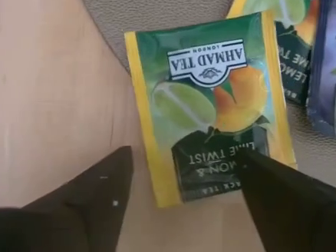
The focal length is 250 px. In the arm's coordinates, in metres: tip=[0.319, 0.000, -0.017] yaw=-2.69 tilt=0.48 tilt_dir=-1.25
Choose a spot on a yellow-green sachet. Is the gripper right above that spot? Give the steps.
Yellow-green sachet: at (208, 102)
Going straight down, the gripper lands at: (187, 157)
Error right in the picture: about 0.007 m
Error up in the picture: about 0.022 m
Picture right, in the arm's axes = (cos(yaw), sin(yaw)) = (cos(-2.69), sin(-2.69)) = (-0.900, -0.436)
Picture up, in the arm's axes = (-sin(yaw), cos(yaw)) = (0.436, -0.900)
Move = error right * picture right + error up * picture up = 0.007 * (-0.900, -0.436) + 0.022 * (0.436, -0.900) = (0.003, -0.023) m
New position = tip + move = (0.319, 0.000) + (0.003, -0.023) = (0.322, -0.023) m
Length of the move = sqrt(0.003^2 + (-0.023)^2) = 0.023 m
Lined up (within 0.02 m)? 0.023 >= 0.02, so no
